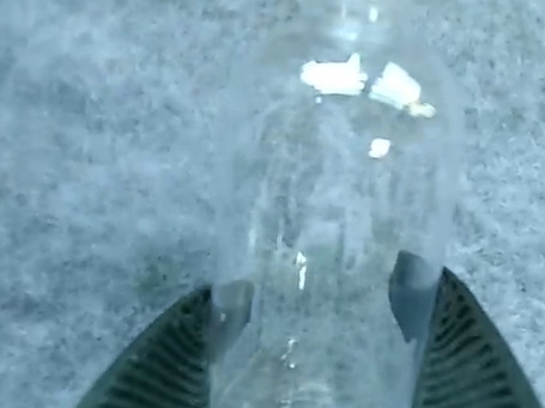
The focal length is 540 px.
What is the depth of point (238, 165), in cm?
13.9
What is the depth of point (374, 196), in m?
0.140
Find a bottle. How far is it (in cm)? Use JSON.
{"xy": [338, 168], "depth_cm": 14.0}
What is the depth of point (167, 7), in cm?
14.2
